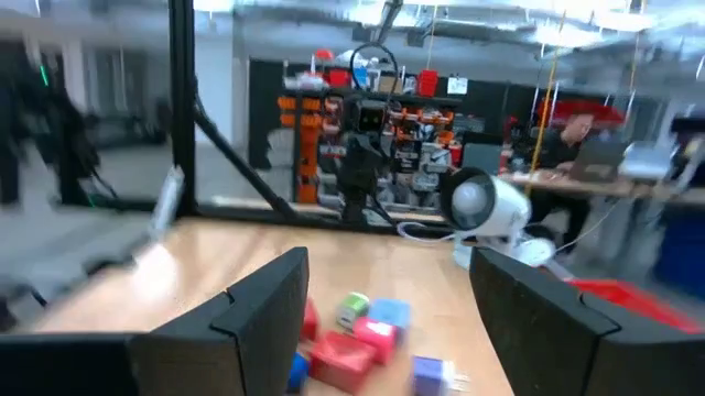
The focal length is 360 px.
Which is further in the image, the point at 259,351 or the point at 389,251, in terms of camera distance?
the point at 389,251

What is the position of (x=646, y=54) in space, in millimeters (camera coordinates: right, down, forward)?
(3053, -1509, 3687)

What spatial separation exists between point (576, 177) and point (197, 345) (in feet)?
9.257

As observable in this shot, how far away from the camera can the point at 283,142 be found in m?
2.797

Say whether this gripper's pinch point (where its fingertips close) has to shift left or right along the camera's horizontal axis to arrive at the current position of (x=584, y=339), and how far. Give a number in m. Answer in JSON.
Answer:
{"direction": "right", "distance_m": 0.028}

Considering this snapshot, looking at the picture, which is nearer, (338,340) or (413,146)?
(338,340)

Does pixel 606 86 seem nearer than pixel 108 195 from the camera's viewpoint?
No

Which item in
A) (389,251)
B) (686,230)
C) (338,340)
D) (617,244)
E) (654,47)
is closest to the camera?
(338,340)

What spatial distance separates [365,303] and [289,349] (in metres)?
0.361

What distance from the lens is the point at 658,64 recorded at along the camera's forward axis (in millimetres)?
3684

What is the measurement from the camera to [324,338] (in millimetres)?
357

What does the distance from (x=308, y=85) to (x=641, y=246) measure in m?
2.803

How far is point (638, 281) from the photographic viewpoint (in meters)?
2.624

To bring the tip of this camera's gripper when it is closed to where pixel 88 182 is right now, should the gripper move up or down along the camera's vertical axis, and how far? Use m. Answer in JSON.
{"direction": "up", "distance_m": 0.054}

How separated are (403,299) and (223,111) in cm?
412.6

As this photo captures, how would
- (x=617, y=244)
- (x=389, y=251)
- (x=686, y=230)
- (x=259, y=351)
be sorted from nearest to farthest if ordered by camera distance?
(x=259, y=351) → (x=389, y=251) → (x=686, y=230) → (x=617, y=244)

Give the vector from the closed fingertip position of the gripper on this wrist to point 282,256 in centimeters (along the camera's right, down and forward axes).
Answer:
(-3.0, -0.3, -1.4)

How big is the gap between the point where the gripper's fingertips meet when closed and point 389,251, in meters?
0.569

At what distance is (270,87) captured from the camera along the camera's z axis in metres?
3.752

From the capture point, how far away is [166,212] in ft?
2.217

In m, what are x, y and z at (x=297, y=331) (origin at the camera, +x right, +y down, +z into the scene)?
(-0.015, 0.035, 0.093)

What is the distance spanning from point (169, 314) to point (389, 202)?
202.9 cm

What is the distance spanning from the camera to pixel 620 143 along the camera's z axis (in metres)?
2.349

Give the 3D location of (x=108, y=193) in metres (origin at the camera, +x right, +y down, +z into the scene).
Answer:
(-0.551, -0.012, 0.790)

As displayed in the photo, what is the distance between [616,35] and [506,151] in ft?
7.841

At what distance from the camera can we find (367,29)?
3813 mm

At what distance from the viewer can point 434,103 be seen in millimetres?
2236
